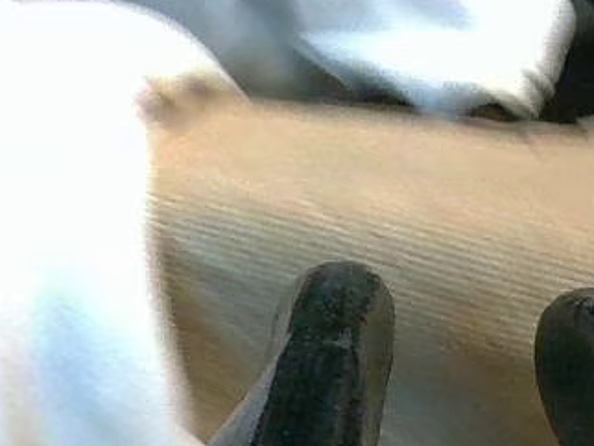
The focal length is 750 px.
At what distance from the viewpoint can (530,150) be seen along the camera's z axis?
0.162m

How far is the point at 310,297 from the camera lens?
3.49 inches

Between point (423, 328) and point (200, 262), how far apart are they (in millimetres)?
44

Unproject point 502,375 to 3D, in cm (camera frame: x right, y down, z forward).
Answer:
(3.4, 2.5, 11.9)

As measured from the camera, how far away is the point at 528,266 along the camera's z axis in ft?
0.381

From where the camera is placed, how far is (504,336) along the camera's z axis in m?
0.117

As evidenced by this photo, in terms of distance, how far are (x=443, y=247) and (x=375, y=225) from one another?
0.013 meters

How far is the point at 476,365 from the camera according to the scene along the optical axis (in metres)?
0.121

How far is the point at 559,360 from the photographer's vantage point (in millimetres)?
87

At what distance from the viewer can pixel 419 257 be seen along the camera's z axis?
0.122 m

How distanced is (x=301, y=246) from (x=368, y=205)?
0.045 feet

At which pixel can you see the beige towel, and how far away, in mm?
(449,222), 123 mm

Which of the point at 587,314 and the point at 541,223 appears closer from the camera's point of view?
the point at 587,314

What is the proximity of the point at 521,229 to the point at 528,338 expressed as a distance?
18 mm

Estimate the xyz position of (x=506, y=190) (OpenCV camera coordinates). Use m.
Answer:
(0.037, -0.006, 0.128)

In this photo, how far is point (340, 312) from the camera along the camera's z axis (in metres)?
0.083

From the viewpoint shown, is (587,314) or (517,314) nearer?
(587,314)

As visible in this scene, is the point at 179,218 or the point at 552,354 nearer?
the point at 552,354
